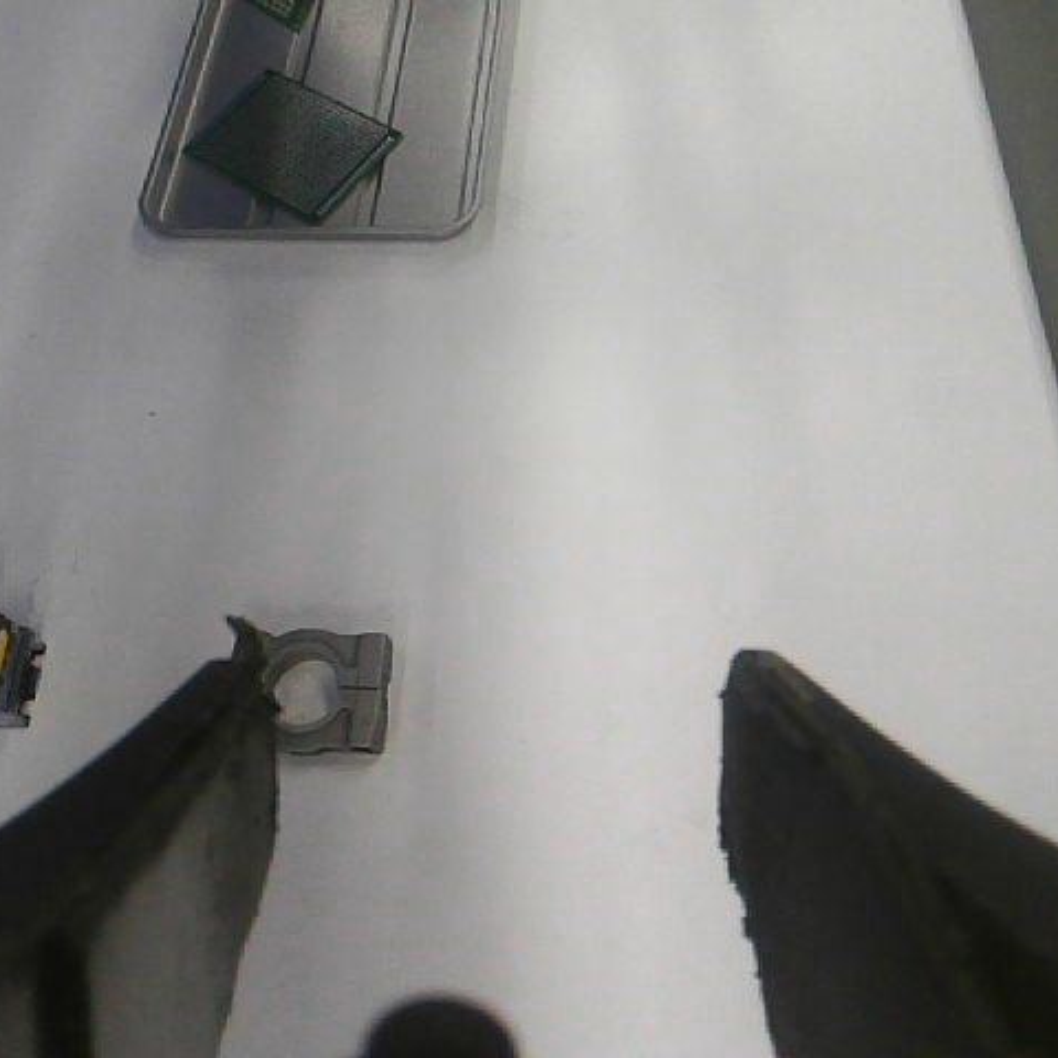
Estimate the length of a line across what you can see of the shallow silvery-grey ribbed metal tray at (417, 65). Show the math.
Physical size ≈ 14.6 cm
Edge pixels: (166, 119), (494, 119)
Size in the image = 494 − 166 = 328 px
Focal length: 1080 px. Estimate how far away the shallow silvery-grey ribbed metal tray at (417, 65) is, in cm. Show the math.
Distance from the camera = focal length × physical size / size in the image = 1080 × 14.6 / 328 = 48.1 cm
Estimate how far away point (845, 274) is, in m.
0.417
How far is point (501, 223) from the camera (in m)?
0.447
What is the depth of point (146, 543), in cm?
39.6
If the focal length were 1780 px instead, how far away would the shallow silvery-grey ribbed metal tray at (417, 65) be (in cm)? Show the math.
Distance from the camera = focal length × physical size / size in the image = 1780 × 14.6 / 328 = 79.2 cm
